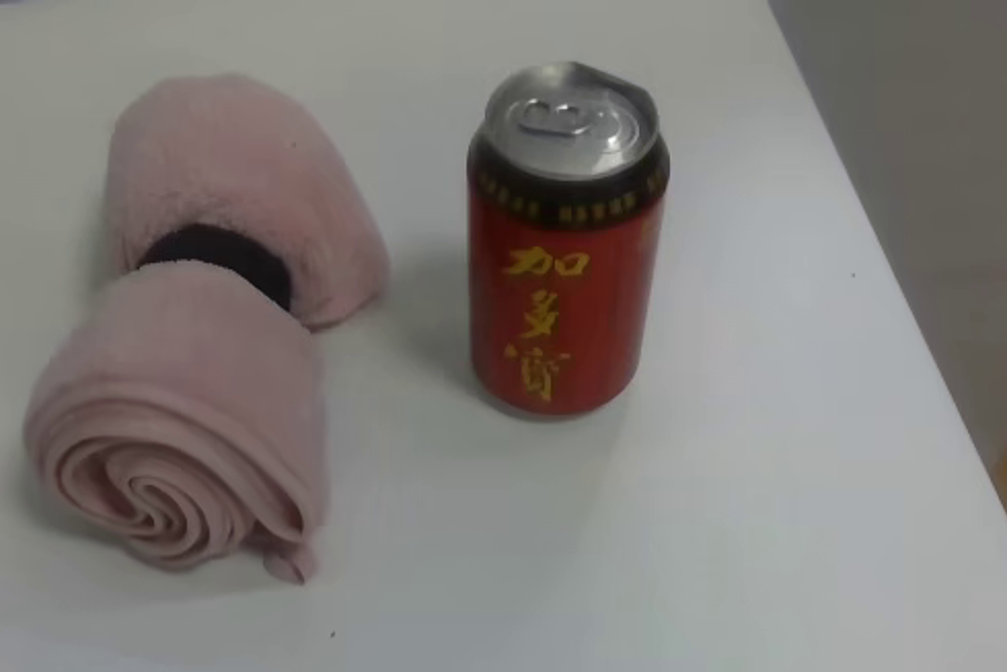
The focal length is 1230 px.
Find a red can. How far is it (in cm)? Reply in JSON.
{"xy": [570, 153], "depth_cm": 37.4}
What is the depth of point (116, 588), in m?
0.41
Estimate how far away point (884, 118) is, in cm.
79.5
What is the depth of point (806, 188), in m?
0.53
